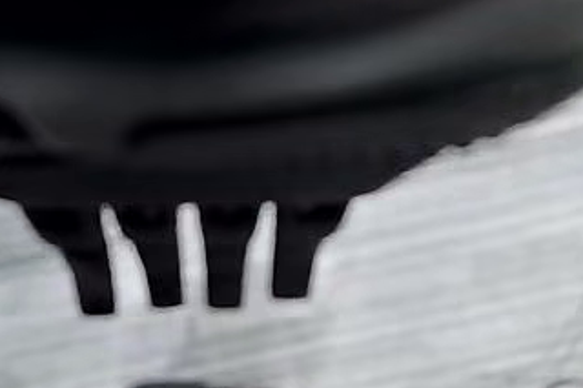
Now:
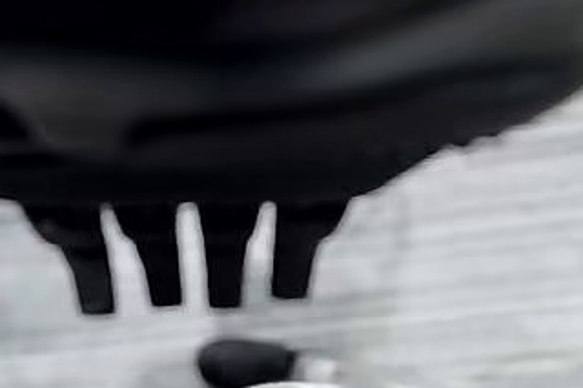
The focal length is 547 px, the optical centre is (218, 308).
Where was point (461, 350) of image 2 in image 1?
[373, 372]
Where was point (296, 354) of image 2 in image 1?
out of view
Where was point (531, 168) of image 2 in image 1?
[415, 190]
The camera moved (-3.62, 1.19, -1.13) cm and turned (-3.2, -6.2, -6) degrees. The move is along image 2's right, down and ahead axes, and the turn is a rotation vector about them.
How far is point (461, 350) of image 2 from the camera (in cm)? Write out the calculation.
Same point in image 1: (373, 372)
Lens distortion: small
Corrected for the turn = (373, 372) rotated by (3.2, 6.2, 6) degrees = (432, 362)
Parallax in x = 432 - 461 = -29 px
Pixels from centre = 432 - 218 = 214 px
Depth = (focal length · move right - pixels from centre · move ahead) / parallax = (547 · (-3.62) - 214 · (-1.13)) / (-29) = (-1980.14 - (-241.82)) / (-29) = -1738.32 / (-29) = 59.9 cm
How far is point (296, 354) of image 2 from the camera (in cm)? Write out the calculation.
Same point in image 1: out of view, so can't triangulate
Depth by eye ≈ 57.1 cm
